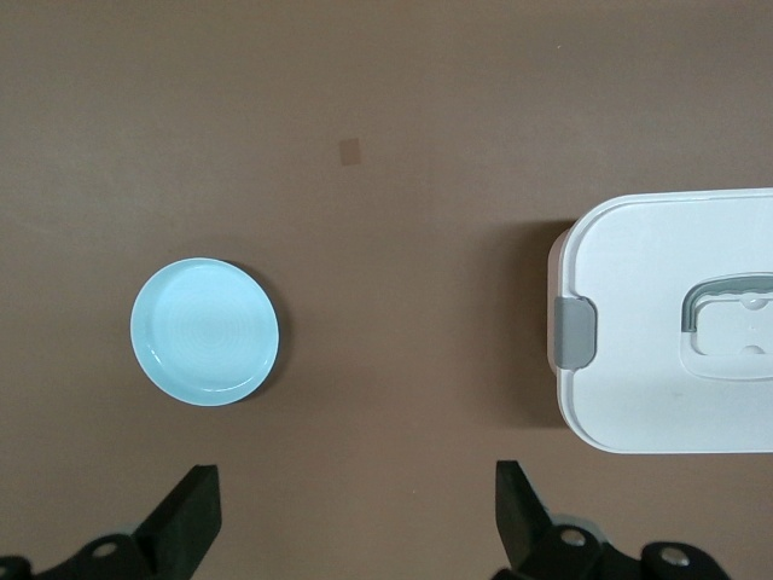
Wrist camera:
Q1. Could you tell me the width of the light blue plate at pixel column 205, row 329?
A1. 18.4 cm

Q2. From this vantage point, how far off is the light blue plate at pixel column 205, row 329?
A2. 58.4 cm

